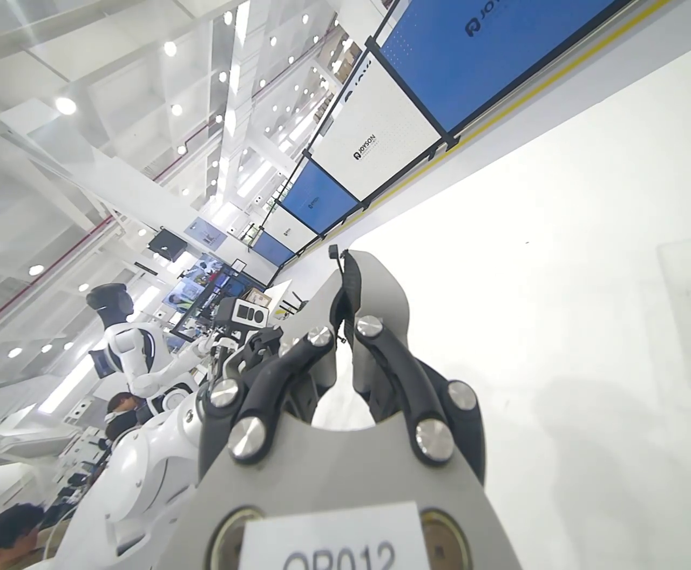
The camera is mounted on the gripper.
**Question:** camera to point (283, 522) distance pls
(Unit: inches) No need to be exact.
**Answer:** It's roughly 2in from the lens.

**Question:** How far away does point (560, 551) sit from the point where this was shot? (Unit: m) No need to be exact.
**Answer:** Roughly 0.14m from the viewpoint.

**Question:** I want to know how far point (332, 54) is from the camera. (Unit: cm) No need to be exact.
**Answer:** Estimated at 621cm.

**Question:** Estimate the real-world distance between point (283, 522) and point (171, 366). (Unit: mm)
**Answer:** 1637mm or so.

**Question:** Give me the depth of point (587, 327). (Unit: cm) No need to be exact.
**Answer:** Approximately 19cm.

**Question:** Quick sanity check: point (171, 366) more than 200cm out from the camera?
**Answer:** no

